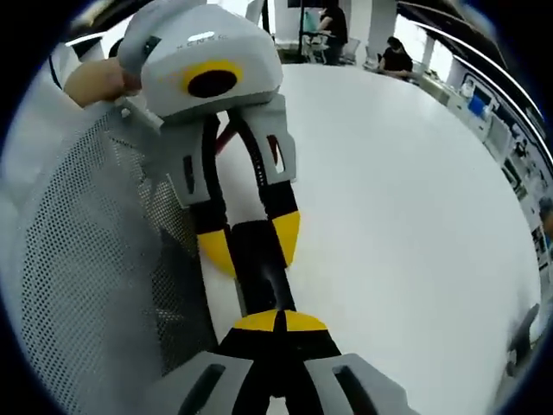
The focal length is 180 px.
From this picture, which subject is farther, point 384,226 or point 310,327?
point 384,226

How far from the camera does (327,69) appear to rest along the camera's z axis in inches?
19.37

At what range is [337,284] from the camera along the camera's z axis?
0.147 m

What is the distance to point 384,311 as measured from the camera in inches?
5.19

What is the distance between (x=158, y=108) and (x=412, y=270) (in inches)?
9.53

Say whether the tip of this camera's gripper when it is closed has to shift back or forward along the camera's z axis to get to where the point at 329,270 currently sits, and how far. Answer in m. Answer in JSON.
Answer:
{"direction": "forward", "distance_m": 0.026}

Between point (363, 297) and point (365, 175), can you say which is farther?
point (365, 175)

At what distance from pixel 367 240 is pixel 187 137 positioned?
0.178m

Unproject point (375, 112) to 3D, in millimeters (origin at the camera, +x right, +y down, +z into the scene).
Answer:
(214, -238, 309)

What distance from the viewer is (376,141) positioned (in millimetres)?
250

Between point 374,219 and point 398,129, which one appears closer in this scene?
point 374,219

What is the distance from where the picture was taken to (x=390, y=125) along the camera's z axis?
28.4 cm

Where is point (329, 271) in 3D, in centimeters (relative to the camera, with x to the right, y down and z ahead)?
(4.6, 4.5, 15.3)

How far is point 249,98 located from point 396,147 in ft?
0.912

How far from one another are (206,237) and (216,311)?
0.068 metres

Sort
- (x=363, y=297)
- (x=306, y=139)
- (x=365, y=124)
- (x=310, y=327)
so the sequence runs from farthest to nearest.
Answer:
(x=365, y=124) > (x=306, y=139) > (x=363, y=297) > (x=310, y=327)

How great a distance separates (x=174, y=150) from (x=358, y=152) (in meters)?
0.232

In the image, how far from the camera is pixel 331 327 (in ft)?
0.424

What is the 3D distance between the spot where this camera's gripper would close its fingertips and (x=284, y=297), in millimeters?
7

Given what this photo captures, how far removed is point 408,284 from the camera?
14.2cm

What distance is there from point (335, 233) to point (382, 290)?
73mm

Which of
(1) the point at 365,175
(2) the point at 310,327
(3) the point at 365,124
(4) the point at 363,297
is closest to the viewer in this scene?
(2) the point at 310,327

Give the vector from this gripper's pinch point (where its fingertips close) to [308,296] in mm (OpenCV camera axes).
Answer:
(14, 8, 16)

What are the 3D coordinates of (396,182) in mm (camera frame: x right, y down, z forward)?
(159, -51, 206)

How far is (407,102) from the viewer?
1.277 ft

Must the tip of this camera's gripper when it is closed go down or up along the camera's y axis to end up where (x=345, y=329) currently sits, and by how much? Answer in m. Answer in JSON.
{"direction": "down", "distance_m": 0.037}

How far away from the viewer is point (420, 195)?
196mm
